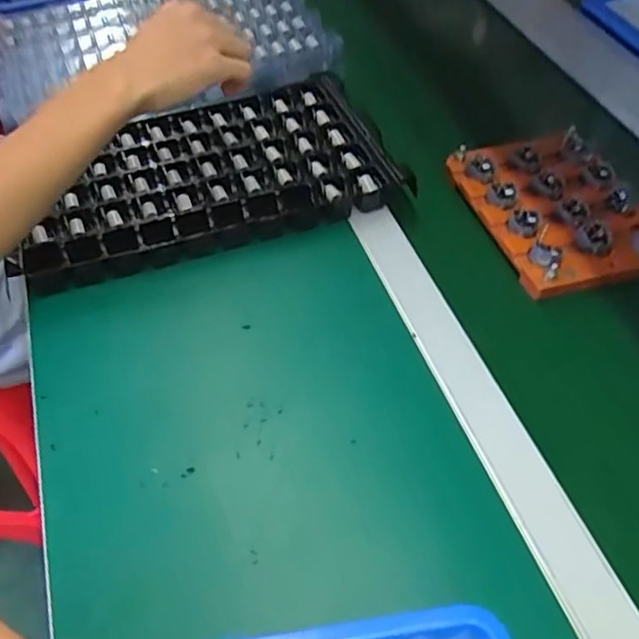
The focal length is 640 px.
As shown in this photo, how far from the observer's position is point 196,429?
0.442 metres

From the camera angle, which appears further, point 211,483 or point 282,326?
point 282,326

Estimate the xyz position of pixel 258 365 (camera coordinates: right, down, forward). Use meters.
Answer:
(-0.047, 0.036, 0.488)

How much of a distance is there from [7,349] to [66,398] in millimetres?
303

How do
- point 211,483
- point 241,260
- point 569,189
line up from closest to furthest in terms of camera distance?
point 211,483, point 241,260, point 569,189

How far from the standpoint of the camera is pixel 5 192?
17.73 inches

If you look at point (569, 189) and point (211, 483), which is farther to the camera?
point (569, 189)

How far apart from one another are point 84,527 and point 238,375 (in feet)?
0.500

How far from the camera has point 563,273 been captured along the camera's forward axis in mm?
557

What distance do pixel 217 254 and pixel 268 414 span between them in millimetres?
167

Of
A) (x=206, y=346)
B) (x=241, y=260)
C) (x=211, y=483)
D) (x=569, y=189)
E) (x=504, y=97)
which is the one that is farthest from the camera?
(x=504, y=97)

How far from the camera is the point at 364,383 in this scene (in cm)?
54.1

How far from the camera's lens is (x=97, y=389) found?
1.509ft

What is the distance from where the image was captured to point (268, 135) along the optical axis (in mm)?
644

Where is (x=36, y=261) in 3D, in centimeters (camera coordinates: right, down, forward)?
(-23.8, -4.9, 52.4)

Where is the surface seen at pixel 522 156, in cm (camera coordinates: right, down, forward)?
(19.3, -15.6, 65.1)

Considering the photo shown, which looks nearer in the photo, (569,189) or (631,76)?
(569,189)

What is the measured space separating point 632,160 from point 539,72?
1.172 ft

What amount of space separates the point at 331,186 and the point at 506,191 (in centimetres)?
16.1

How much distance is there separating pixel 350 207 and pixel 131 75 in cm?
22.2

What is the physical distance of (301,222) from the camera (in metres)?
0.578

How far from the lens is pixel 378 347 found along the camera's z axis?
564mm

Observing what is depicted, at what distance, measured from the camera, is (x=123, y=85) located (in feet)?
1.512
